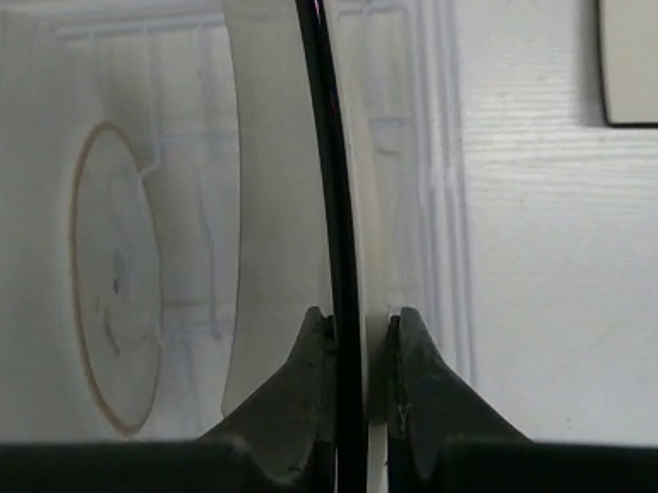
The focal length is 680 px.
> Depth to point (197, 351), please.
0.407 m
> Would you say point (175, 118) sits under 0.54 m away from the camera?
yes
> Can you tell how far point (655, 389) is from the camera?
0.384 m
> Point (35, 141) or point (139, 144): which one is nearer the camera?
point (35, 141)
